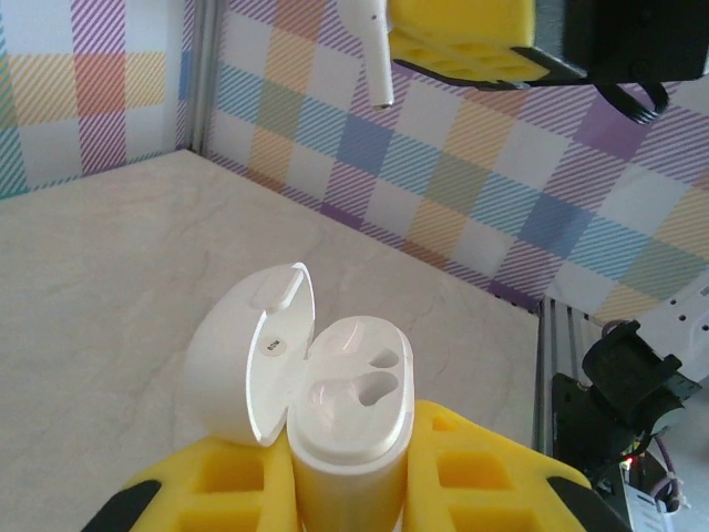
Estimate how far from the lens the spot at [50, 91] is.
approximately 0.579 m

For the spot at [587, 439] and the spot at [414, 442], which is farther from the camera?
the spot at [587, 439]

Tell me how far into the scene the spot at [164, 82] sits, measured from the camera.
approximately 0.761 m

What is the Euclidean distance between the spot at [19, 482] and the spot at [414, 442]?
approximately 0.359 m

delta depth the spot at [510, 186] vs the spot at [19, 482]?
approximately 0.408 m

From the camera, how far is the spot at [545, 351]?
approximately 0.620 m

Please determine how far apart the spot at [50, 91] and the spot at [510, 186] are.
approximately 0.688 m

